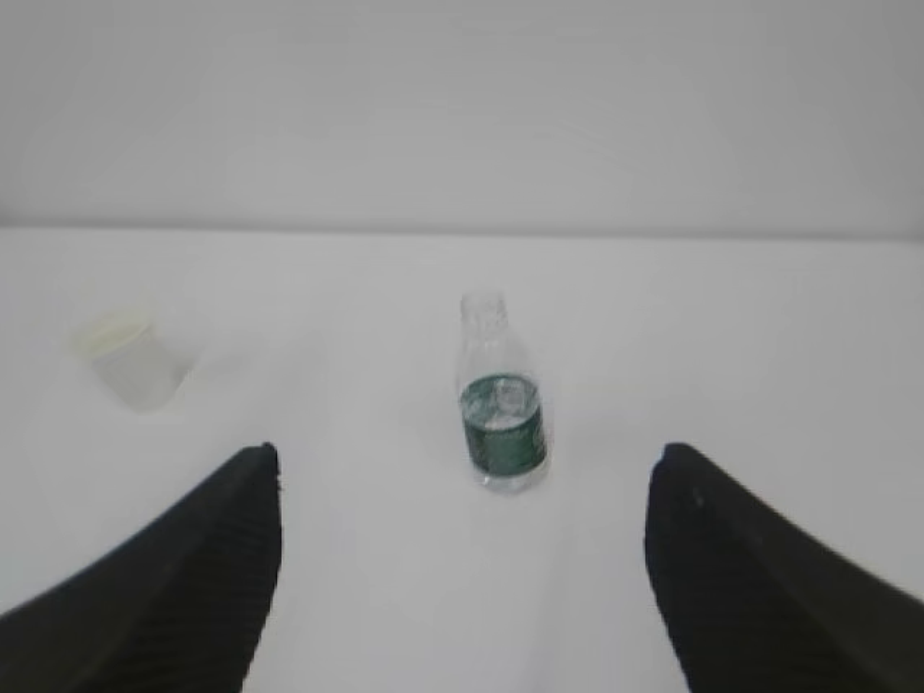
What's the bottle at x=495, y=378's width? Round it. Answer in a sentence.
I'd estimate 6 cm.
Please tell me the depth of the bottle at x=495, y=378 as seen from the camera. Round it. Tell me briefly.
48 cm or so.
